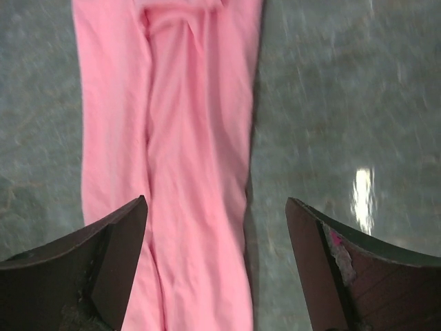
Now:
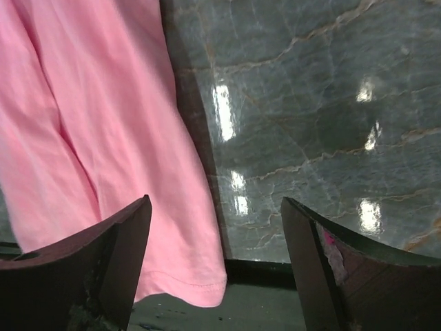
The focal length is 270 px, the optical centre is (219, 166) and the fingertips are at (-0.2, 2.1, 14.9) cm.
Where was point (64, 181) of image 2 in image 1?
[143, 283]
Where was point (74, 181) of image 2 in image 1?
[150, 285]
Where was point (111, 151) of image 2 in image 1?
[189, 277]
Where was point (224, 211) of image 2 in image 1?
out of view
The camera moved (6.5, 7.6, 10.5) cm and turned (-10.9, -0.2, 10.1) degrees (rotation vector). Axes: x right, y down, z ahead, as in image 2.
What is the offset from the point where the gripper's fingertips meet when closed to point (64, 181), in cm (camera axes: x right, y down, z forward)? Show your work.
Match in image 1: (143, 283)
Lens distortion: small
Corrected for the turn = (143, 283) rotated by (10.9, 0.2, -10.1) degrees = (165, 237)
Shift in x = 165 - 64 = 101 px
Pixels from centre = 165 - 219 = -54 px
Depth = (focal length * move right - pixels from centre * move ahead) / shift = (270 * 6.5 - (-54) * 10.5) / 101 = (1755 - (-567)) / 101 = 2322 / 101 = 23.0 cm
Right of the camera = (x - centre x) * depth / focal length = (64 - 219) * 23.0 / 270 = -13.2 cm
Down from the camera = (y - centre y) * depth / focal length = (181 - 166) * 23.0 / 270 = 1.3 cm
From the fingertips = (right, down, depth) - fingertips = (-13.2, 1.3, 23.0) - (-0.2, 2.1, 14.9) = (-13.0, -0.8, 8.1) cm
Between the fingers? no
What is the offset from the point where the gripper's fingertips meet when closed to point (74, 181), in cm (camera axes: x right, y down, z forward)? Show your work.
Match in image 1: (150, 285)
Lens distortion: small
Corrected for the turn = (150, 285) rotated by (10.9, 0.2, -10.1) degrees = (172, 237)
Shift in x = 172 - 74 = 98 px
Pixels from centre = 172 - 219 = -47 px
Depth = (focal length * move right - pixels from centre * move ahead) / shift = (270 * 6.5 - (-47) * 10.5) / 98 = (1755 - (-493.5)) / 98 = 2248.5 / 98 = 22.9 cm
Right of the camera = (x - centre x) * depth / focal length = (74 - 219) * 22.9 / 270 = -12.3 cm
Down from the camera = (y - centre y) * depth / focal length = (181 - 166) * 22.9 / 270 = 1.3 cm
From the fingertips = (right, down, depth) - fingertips = (-12.3, 1.3, 22.9) - (-0.2, 2.1, 14.9) = (-12.1, -0.8, 8.0) cm
Between the fingers? no
